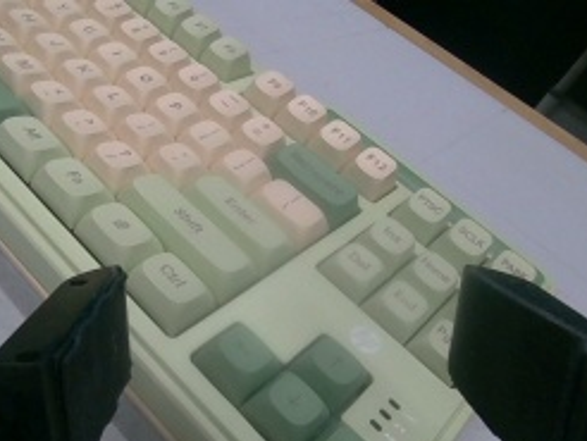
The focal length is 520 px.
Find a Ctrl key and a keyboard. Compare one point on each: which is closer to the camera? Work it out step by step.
Ctrl key: pixel (170, 292), depth ≈ 14.4 cm
Keyboard: pixel (137, 153), depth ≈ 18.1 cm
Depths: 14.4 < 18.1
Closer to the camera: Ctrl key
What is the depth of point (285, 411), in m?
0.130
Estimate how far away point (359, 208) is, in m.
0.195
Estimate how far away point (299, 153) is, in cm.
19.8
